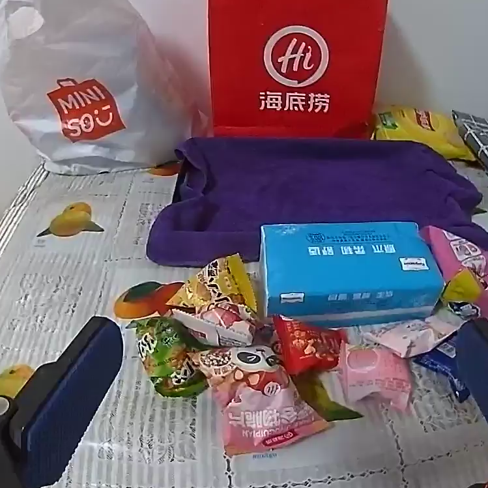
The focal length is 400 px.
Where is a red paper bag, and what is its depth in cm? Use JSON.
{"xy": [295, 37], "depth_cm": 48.0}
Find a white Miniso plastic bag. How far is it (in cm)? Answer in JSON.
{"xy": [88, 87], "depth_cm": 43.7}
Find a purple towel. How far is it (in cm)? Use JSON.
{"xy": [237, 187], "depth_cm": 51.1}
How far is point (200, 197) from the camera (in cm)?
44.2
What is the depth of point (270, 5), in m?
0.452
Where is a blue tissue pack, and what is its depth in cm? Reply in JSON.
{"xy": [363, 272], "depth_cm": 32.6}
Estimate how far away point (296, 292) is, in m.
0.311
